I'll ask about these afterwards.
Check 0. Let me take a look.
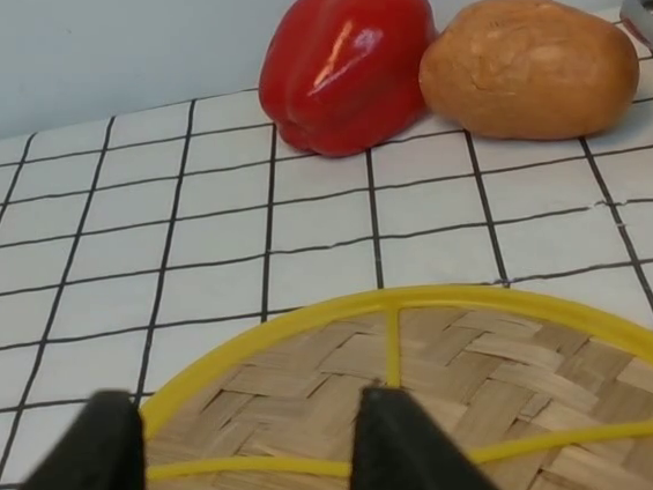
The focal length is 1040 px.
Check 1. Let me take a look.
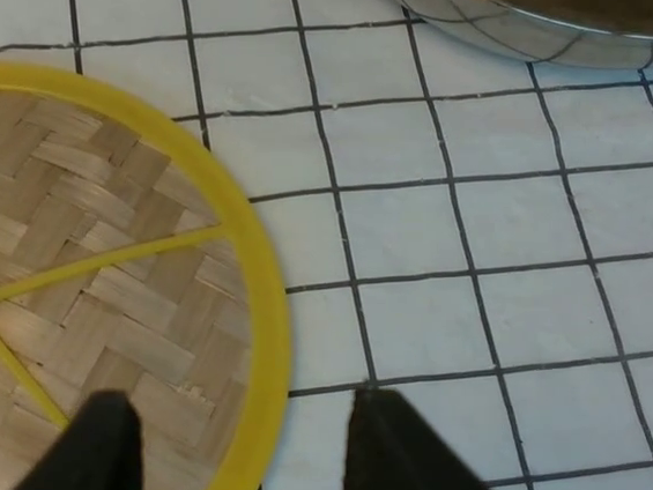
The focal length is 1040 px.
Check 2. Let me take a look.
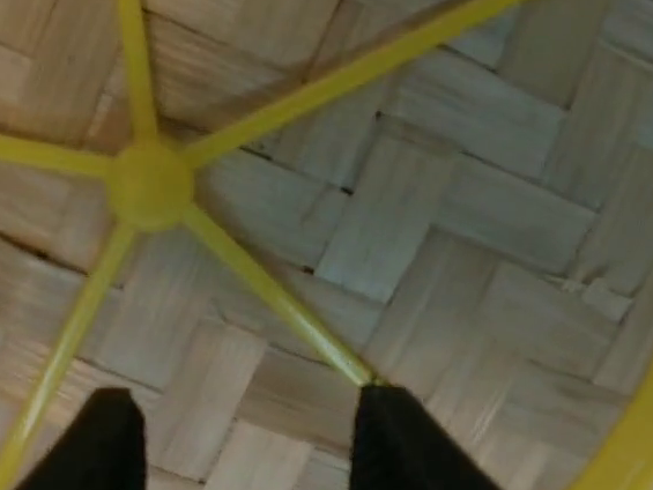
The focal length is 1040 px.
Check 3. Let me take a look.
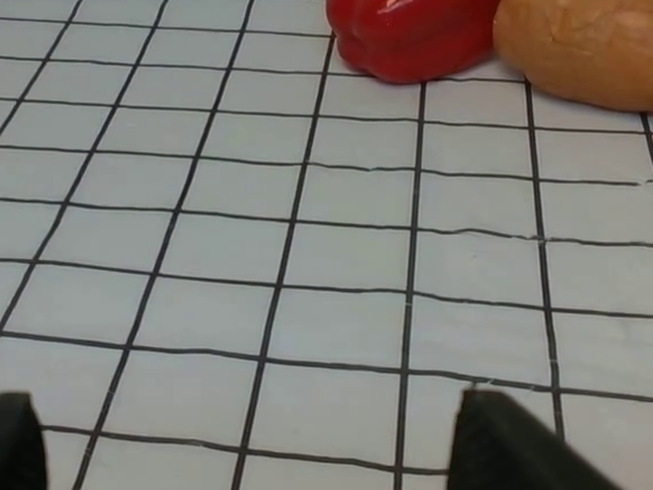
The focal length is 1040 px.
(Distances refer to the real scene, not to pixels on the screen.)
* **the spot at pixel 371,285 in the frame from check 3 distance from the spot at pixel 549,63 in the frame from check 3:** 146 millimetres
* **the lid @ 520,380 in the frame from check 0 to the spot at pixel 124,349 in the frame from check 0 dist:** 164 millimetres
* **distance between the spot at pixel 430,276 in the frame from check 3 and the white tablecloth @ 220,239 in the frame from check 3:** 81 millimetres
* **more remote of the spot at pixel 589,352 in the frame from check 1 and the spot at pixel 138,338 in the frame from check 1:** The spot at pixel 589,352 in the frame from check 1
